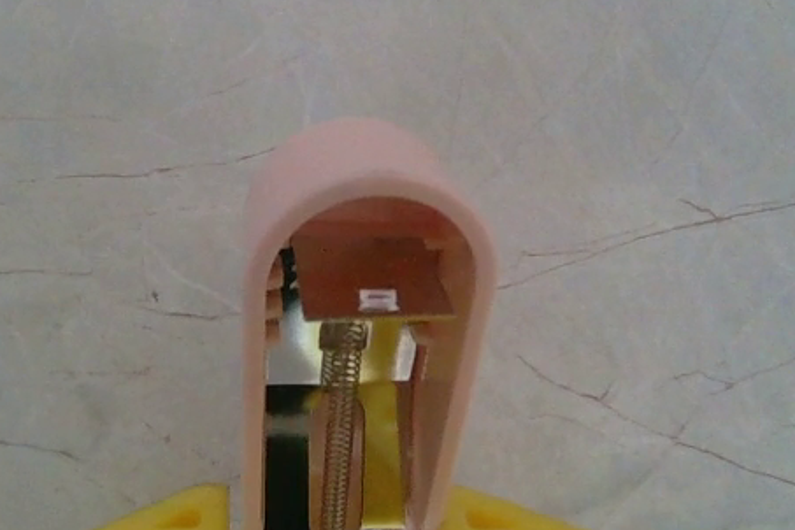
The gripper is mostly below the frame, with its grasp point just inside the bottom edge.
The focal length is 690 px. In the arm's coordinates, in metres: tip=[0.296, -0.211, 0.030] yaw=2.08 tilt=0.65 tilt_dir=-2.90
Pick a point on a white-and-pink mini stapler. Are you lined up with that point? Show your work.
White-and-pink mini stapler: at (365, 369)
Going straight down, the gripper lands at: (334, 524)
Error right in the picture ≈ -0.001 m
Error up in the picture ≈ 0.021 m
Picture right, in the arm's axes = (cos(yaw), sin(yaw)) = (cos(2.08), sin(2.08)) = (-0.487, 0.873)
Picture up, in the arm's axes = (-sin(yaw), cos(yaw)) = (-0.873, -0.487)
Move = error right · picture right + error up · picture up = -0.001 · (-0.487, 0.873) + 0.021 · (-0.873, -0.487) = (-0.018, -0.011) m
Target = tip + move = (0.296, -0.211) + (-0.018, -0.011) = (0.278, -0.222) m
Length of the move = √((-0.018)² + (-0.011)²) = 0.021 m
Lined up (within 0.02 m)? 0.021 ≥ 0.02, so no
